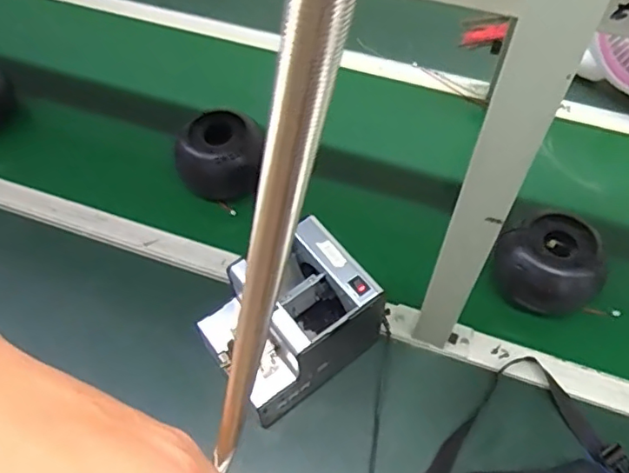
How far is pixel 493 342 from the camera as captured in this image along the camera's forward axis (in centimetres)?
72.2

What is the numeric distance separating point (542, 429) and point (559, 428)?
2.1 centimetres

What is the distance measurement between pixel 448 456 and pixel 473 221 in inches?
12.23

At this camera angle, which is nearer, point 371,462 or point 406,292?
point 371,462

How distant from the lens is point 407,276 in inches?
35.76

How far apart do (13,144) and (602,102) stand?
3.500 feet

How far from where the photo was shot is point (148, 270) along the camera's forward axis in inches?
32.25

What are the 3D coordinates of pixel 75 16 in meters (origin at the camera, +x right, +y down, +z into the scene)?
(-0.525, -0.481, 1.245)

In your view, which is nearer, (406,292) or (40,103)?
(406,292)

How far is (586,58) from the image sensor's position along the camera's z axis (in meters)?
0.945

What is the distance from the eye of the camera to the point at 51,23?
1277 millimetres

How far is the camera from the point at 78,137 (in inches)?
42.47

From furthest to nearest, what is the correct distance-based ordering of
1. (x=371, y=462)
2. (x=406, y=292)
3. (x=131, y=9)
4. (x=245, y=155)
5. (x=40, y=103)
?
(x=131, y=9), (x=40, y=103), (x=406, y=292), (x=245, y=155), (x=371, y=462)

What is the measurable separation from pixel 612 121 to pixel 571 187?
213 millimetres

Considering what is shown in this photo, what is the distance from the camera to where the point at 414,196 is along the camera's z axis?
85.7 centimetres

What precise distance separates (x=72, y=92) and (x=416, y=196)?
679 mm

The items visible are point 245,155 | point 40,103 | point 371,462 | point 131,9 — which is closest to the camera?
point 371,462

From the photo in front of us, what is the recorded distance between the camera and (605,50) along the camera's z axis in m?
0.933

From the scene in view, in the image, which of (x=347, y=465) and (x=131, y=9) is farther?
(x=131, y=9)

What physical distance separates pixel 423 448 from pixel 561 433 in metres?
0.165

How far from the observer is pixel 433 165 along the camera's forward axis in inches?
37.79

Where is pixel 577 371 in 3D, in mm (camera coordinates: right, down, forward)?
(326, 167, 703)

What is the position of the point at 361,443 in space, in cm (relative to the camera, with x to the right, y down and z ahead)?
(5.5, 24.1, 66.2)
